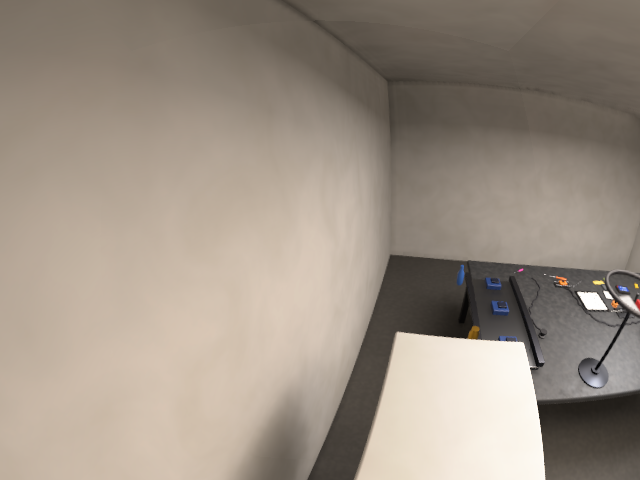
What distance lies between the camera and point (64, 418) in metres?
0.248

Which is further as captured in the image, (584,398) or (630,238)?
(630,238)

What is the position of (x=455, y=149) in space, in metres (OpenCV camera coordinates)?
(1.789, -1.195, 3.262)

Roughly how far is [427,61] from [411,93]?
4.638ft

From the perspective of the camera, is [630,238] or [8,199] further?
[630,238]

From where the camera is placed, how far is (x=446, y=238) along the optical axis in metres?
3.817

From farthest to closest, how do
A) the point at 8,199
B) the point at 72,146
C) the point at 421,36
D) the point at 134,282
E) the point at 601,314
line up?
the point at 601,314
the point at 421,36
the point at 134,282
the point at 72,146
the point at 8,199

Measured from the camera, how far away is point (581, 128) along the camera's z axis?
7.803 ft

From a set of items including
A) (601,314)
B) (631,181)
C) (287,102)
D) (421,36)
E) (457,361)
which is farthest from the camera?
(631,181)

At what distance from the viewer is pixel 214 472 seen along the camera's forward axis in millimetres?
596

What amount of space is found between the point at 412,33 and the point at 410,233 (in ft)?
10.255

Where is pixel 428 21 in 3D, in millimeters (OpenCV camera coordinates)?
(505, -1016, 952)

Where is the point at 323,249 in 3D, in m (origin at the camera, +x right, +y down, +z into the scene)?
(0.017, 0.046, 1.348)

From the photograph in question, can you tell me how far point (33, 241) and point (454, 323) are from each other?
321.6cm

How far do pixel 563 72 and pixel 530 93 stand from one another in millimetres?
1610

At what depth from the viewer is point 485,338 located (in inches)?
59.69

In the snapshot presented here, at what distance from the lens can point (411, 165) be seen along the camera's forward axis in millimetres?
3577

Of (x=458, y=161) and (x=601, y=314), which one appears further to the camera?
(x=458, y=161)

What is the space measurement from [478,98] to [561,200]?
1.876m

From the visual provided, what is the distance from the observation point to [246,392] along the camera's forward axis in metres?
0.776

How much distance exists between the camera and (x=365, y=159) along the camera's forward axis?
2104 millimetres

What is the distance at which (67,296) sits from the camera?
294mm

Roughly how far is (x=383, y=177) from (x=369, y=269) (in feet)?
3.658
